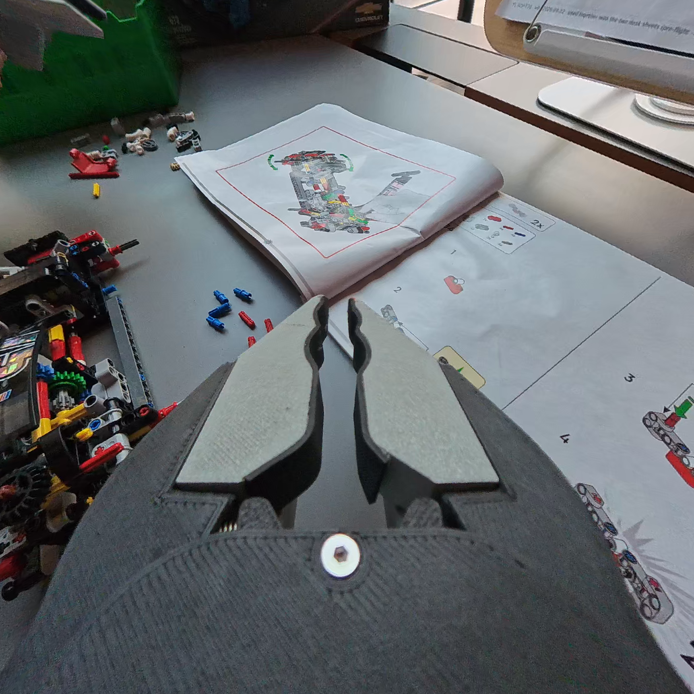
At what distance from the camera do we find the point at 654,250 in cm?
22.6

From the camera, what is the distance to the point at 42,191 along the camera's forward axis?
34.8 centimetres

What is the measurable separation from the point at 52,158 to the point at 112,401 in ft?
1.381

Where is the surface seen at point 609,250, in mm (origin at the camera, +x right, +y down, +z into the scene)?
(179, -66, 224)

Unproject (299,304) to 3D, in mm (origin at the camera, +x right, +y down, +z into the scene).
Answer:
(-35, -31, 230)

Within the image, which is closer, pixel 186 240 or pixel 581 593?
pixel 581 593

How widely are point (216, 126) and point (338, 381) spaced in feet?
1.272

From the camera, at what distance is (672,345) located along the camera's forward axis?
0.186 meters

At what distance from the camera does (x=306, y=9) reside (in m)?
0.511

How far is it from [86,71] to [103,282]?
0.337 m

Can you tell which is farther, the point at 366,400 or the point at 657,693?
the point at 366,400

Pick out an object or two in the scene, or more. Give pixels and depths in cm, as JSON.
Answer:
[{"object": "partly built toy car chassis", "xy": [49, 385], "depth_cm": 17.7}, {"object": "open instruction booklet", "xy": [341, 198], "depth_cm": 27.0}, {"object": "sheet", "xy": [621, 9], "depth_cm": 22.6}]

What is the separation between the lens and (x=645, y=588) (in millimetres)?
136

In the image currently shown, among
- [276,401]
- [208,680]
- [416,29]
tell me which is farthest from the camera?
[416,29]

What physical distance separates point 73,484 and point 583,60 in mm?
415

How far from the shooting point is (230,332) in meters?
0.223

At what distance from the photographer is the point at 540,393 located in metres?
0.179

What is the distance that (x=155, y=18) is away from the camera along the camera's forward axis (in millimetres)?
411
